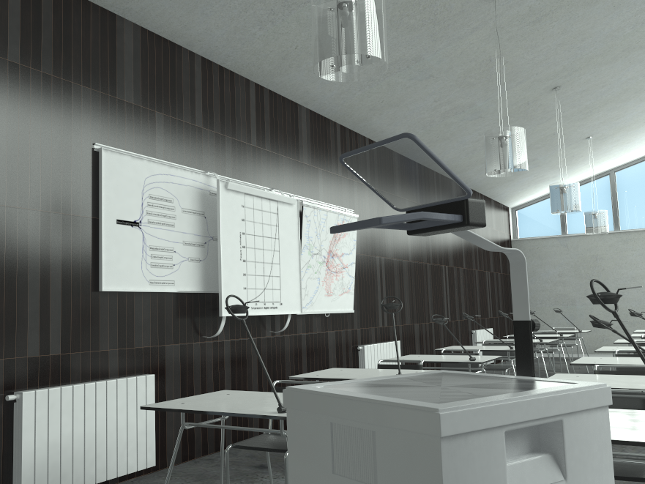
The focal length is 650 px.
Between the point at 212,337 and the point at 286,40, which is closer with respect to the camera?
the point at 212,337

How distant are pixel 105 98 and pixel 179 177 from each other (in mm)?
817

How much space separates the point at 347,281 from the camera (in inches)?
281

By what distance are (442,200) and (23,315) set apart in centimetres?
302

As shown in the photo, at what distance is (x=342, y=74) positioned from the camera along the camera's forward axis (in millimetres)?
3302

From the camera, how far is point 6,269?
12.0ft

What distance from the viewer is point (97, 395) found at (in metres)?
4.05

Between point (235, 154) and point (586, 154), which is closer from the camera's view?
point (235, 154)

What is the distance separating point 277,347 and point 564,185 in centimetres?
432

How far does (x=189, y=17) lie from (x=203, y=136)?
93 centimetres

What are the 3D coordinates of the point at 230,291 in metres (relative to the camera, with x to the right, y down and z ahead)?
(-0.73, 0.39, 5.09)

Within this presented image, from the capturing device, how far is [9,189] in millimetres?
3736

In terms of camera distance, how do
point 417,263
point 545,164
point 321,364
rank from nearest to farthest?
1. point 321,364
2. point 417,263
3. point 545,164

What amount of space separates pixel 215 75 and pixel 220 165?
0.80 metres

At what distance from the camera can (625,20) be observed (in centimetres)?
717

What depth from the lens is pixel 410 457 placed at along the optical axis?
4.04ft

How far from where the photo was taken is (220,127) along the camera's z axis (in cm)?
558

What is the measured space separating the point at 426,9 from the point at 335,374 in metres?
3.34

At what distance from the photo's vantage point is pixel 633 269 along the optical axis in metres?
13.1

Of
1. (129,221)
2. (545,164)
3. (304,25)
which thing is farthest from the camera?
(545,164)

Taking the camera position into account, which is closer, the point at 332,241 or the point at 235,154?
the point at 235,154

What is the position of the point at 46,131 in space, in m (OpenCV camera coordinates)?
(-1.72, -0.69, 4.01)

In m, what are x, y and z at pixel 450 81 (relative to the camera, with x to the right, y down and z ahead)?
(1.43, -1.79, 7.36)
